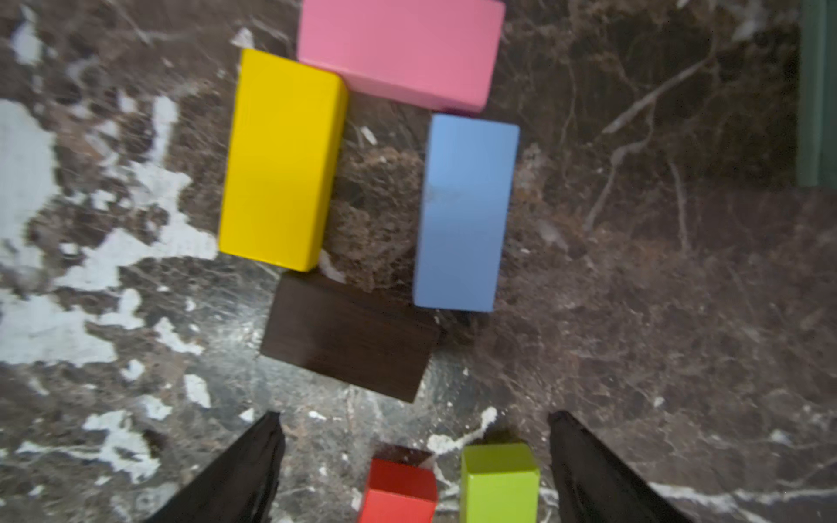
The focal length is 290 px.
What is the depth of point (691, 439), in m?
0.14
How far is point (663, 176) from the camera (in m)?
0.12
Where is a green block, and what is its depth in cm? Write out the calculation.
Pixel: (501, 473)
Edge pixels: (461, 483), (539, 483)
Span in the image = 539 − 461 = 78 px
Actual span ≈ 3.2 cm
Distance from the camera = focal length × actual span ÷ span in the image = 290 × 3.2 ÷ 78 = 11.9 cm
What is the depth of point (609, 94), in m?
0.11
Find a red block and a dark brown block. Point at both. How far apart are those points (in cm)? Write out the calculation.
Red block: pixel (399, 498), depth ≈ 11.8 cm
Dark brown block: pixel (338, 331), depth ≈ 10.5 cm
Offset in the image plane ≈ 6.9 cm
Depth offset = 11.8 − 10.5 = 1.3 cm
Straight-line distance = √(offset in the image plane² + depth offset²) = √(6.9² + 1.3²) = 7.0 cm
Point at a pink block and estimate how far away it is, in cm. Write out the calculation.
Pixel: (411, 51)
Edge pixels: (299, 40), (495, 57)
Span in the image = √((495 − 299)² + (57 − 40)²) = 197 px
Actual span ≈ 6.0 cm
Distance from the camera = focal length × actual span ÷ span in the image = 290 × 6.0 ÷ 197 = 8.8 cm
